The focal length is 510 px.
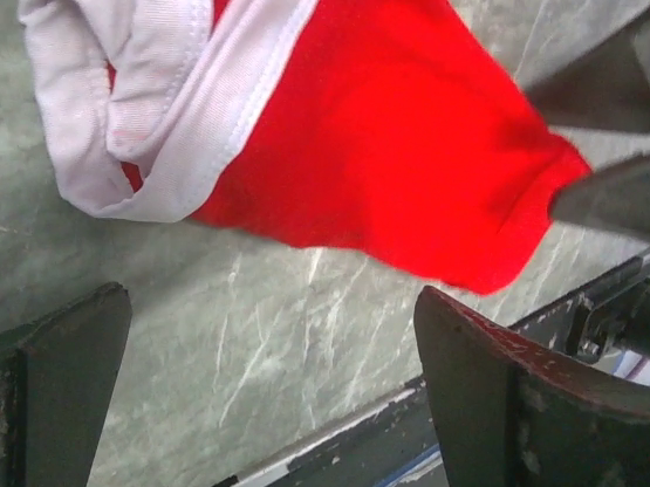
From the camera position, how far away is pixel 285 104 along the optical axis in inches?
6.13

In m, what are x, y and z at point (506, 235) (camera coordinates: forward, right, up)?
(0.245, 0.085, 0.004)

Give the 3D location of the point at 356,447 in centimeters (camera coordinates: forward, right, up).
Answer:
(26.7, 1.6, -10.7)

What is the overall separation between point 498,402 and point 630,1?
293 mm

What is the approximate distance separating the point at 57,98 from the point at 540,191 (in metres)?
0.202

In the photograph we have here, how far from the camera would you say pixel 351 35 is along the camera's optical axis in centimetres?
16.0

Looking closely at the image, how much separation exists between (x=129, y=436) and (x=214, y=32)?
134 mm

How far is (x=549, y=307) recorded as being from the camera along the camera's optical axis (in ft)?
1.231

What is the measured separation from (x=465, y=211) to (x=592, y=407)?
0.538 ft

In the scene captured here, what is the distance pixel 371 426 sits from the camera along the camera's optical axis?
0.270 meters

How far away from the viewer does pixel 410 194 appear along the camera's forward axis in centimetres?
20.1

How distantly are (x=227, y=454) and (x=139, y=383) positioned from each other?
6.1 centimetres

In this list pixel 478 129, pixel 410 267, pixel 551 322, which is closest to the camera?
pixel 478 129

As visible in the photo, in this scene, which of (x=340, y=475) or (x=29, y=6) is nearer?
(x=29, y=6)

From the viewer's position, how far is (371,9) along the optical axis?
0.525 ft

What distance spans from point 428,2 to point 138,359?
153 mm

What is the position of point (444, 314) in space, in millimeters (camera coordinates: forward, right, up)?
(122, 28, -17)

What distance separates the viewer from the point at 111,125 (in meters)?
0.123

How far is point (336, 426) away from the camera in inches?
9.86

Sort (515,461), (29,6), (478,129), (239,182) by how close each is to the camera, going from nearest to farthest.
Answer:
(515,461), (29,6), (239,182), (478,129)

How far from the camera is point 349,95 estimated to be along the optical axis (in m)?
0.169

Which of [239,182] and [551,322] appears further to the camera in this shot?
[551,322]

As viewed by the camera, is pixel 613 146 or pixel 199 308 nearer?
pixel 199 308
